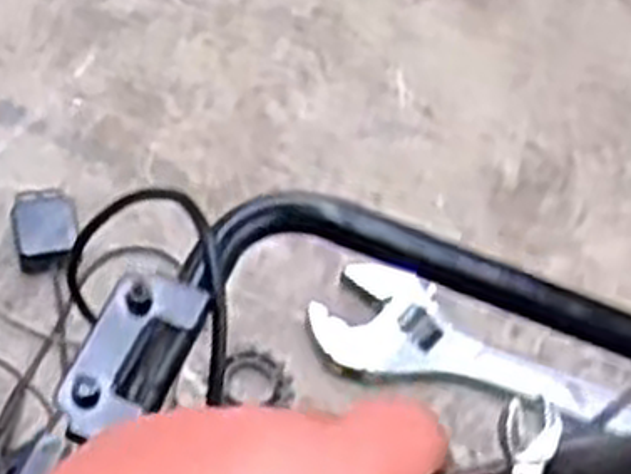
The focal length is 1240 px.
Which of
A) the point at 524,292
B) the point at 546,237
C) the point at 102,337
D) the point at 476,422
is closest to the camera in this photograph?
the point at 102,337

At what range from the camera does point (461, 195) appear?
102.6 centimetres

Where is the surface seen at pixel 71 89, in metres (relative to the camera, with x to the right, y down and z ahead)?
(-0.205, -0.124, 1.030)

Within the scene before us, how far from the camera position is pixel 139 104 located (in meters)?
1.03

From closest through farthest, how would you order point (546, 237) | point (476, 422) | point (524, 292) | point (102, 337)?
1. point (102, 337)
2. point (524, 292)
3. point (476, 422)
4. point (546, 237)

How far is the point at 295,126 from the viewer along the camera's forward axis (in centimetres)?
104.4

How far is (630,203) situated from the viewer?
3.454 ft

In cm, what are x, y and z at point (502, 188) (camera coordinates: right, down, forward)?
(15.3, -3.9, 103.9)

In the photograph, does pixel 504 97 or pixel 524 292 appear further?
pixel 504 97

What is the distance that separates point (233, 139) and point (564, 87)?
298 mm

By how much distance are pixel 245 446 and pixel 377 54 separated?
84.8 cm

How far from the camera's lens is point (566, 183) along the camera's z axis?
1051mm

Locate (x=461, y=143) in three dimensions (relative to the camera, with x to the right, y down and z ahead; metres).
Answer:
(0.121, -0.078, 1.057)

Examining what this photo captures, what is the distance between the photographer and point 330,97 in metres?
1.06

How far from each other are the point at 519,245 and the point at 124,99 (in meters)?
0.35

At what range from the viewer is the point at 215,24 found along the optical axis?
43.11 inches

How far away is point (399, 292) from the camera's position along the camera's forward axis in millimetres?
947

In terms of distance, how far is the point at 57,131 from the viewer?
3.299 ft

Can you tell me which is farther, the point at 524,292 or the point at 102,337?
the point at 524,292

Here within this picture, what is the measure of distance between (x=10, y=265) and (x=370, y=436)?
676mm

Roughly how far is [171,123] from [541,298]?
0.59 m

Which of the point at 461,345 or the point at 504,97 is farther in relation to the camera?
the point at 504,97

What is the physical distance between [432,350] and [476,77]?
28.4 centimetres
